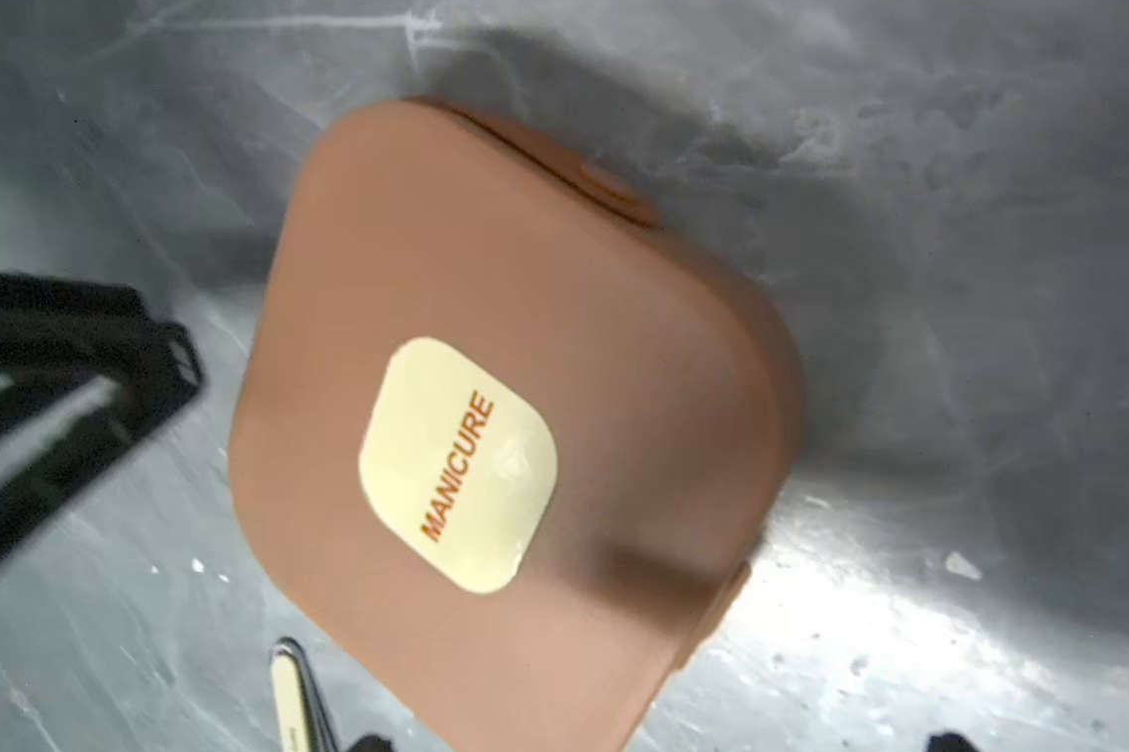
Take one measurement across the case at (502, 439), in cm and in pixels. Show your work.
True size ≈ 10.2 cm
Endpoints: (273, 267), (725, 607)
Size in pixels = √((725 - 273)² + (607 - 267)²) = 566 px
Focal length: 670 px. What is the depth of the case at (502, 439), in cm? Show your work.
Distance = focal length · true size / size in pixels = 670 · 10.2 / 566 = 12.1 cm
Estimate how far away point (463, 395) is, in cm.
11.6
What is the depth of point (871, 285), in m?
0.12
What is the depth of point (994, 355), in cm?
11.3
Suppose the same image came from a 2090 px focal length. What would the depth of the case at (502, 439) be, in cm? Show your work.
Distance = focal length · true size / size in pixels = 2090 · 10.2 / 566 = 37.7 cm
